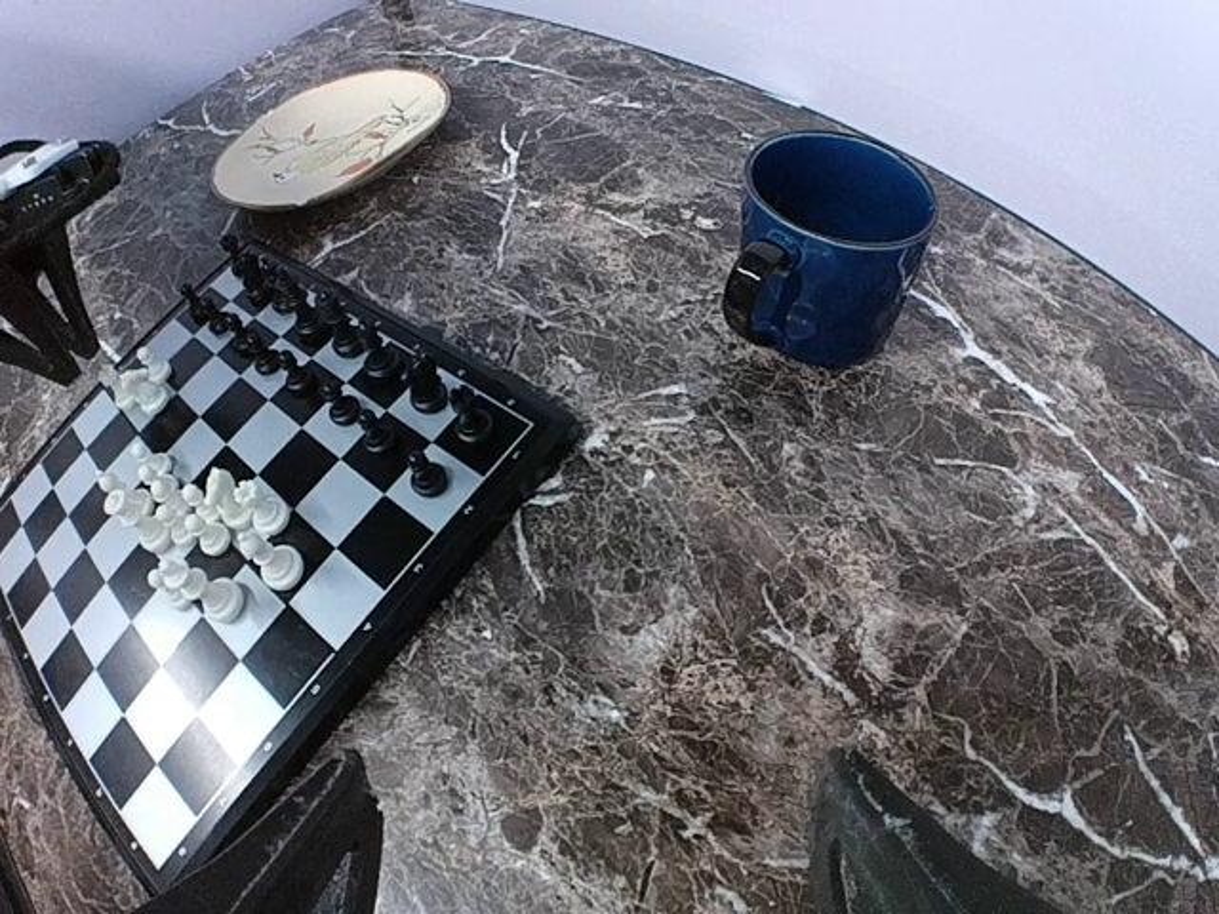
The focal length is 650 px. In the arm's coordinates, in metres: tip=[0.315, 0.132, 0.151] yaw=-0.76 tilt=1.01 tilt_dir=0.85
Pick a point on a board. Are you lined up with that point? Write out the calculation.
Board: pixel (193, 743)
Where the gripper would land if lowered straight down: (620, 808)
Error right in the picture ≈ -0.175 m
Error up in the picture ≈ 0.010 m
Picture right, in the arm's axes = (cos(yaw), sin(yaw)) = (cos(-0.76), sin(-0.76)) = (0.725, -0.689)
Picture up, in the arm's axes = (-sin(yaw), cos(yaw)) = (0.689, 0.725)
Move = error right × picture right + error up × picture up = -0.175 × (0.725, -0.689) + 0.010 × (0.689, 0.725) = (-0.120, 0.128) m
Goal = tip + move = (0.315, 0.132) + (-0.120, 0.128) = (0.195, 0.260) m
Distance to move = √((-0.120)² + 0.128²) = 0.175 m
Lined up (within 0.02 m)? 0.175 ≥ 0.02, so no
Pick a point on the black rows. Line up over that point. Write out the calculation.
Black rows: pixel (345, 410)
Where the gripper would land if lowered straight down: (620, 808)
Error right in the picture ≈ -0.124 m
Error up in the picture ≈ 0.167 m
Picture right, in the arm's axes = (cos(yaw), sin(yaw)) = (cos(-0.76), sin(-0.76)) = (0.725, -0.689)
Picture up, in the arm's axes = (-sin(yaw), cos(yaw)) = (0.689, 0.725)
Move = error right × picture right + error up × picture up = -0.124 × (0.725, -0.689) + 0.167 × (0.689, 0.725) = (0.025, 0.207) m
Goal = tip + move = (0.315, 0.132) + (0.025, 0.207) = (0.340, 0.339) m
Distance to move = √(0.025² + 0.207²) = 0.209 m
Lined up to begin with (within 0.02 m)? 0.209 ≥ 0.02, so no
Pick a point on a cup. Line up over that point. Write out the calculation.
Cup: pixel (835, 244)
Where the gripper would land if lowered straight down: (620, 808)
Error right in the picture ≈ 0.091 m
Error up in the picture ≈ 0.190 m
Picture right, in the arm's axes = (cos(yaw), sin(yaw)) = (cos(-0.76), sin(-0.76)) = (0.725, -0.689)
Picture up, in the arm's axes = (-sin(yaw), cos(yaw)) = (0.689, 0.725)
Move = error right × picture right + error up × picture up = 0.091 × (0.725, -0.689) + 0.190 × (0.689, 0.725) = (0.197, 0.075) m
Goal = tip + move = (0.315, 0.132) + (0.197, 0.075) = (0.512, 0.207) m
Distance to move = √(0.197² + 0.075²) = 0.211 m
Lined up to begin with (within 0.02 m)? 0.211 ≥ 0.02, so no
